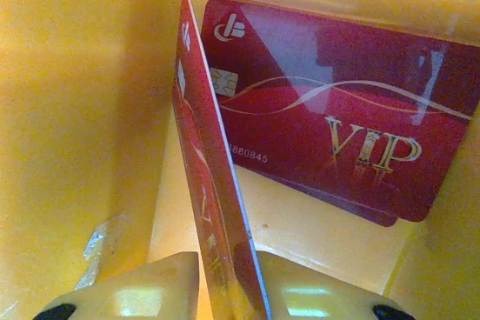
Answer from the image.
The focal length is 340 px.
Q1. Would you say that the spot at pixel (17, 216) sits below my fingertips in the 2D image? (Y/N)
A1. N

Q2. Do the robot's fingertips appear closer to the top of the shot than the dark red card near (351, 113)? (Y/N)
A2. N

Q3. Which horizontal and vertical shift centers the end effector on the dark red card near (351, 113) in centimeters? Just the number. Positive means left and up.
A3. -4.0, +3.3

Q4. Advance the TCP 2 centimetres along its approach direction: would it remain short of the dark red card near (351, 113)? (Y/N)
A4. Y

